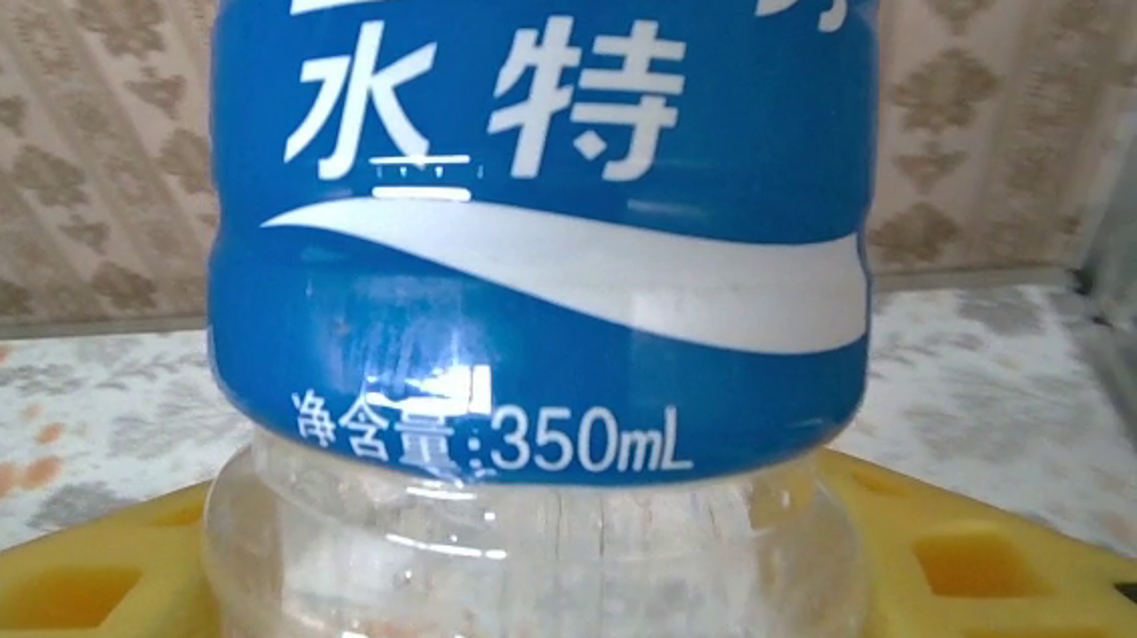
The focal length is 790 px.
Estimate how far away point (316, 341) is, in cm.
6.3
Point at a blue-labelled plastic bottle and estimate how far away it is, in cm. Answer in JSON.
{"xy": [544, 111], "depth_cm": 6.1}
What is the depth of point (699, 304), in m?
0.063
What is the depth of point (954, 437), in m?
0.516
